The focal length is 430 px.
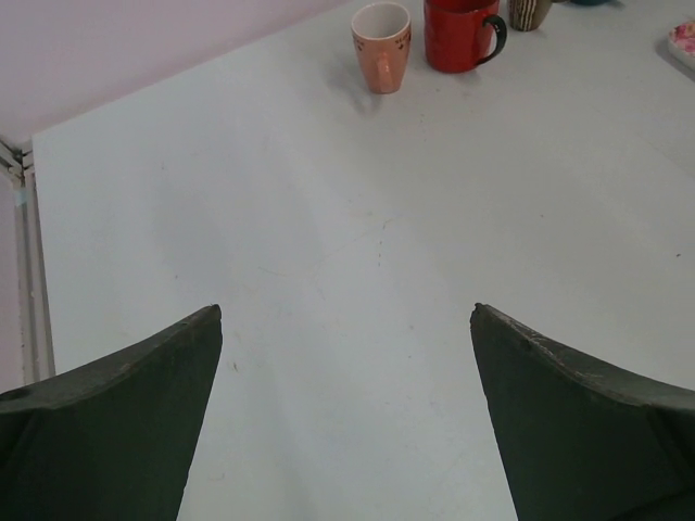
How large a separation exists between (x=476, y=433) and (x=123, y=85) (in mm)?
650

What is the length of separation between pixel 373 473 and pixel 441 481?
0.182ft

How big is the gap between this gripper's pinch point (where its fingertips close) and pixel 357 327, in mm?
263

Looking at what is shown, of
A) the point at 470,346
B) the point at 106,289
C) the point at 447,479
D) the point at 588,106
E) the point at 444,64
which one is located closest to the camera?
the point at 447,479

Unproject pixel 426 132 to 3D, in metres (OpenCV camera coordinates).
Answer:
(0.090, -0.158, 0.511)

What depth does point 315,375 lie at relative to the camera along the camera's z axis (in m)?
0.393

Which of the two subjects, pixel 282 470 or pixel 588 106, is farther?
pixel 588 106

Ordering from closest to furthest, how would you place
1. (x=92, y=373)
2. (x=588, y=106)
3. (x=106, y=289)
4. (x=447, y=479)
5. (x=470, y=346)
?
1. (x=92, y=373)
2. (x=447, y=479)
3. (x=470, y=346)
4. (x=106, y=289)
5. (x=588, y=106)

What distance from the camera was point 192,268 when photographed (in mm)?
464

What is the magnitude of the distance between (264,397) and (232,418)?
3.3 cm

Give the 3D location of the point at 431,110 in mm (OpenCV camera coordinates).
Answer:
(100, -191, 526)

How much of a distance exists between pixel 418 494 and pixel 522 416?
0.909ft

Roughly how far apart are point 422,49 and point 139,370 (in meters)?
0.600

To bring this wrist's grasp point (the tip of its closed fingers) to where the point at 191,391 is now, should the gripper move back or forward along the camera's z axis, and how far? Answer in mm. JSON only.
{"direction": "back", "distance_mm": 29}

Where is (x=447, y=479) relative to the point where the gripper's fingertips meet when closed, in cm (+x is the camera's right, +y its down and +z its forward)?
(8.0, 15.6, 19.1)

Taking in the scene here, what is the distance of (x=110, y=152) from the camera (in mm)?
566

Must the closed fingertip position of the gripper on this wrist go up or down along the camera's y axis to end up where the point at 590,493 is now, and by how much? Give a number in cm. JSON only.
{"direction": "down", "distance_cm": 2.4}

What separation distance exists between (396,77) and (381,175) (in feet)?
0.443

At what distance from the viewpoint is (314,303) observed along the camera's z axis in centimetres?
42.6

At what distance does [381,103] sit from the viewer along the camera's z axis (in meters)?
0.542

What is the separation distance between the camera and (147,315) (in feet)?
1.459

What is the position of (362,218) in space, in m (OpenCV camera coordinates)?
(0.012, -0.049, 0.466)

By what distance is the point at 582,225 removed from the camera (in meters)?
0.428

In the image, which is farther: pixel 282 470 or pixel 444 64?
pixel 444 64

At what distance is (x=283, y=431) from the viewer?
37.4 centimetres

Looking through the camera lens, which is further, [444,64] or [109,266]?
[444,64]

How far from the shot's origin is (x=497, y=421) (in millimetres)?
122
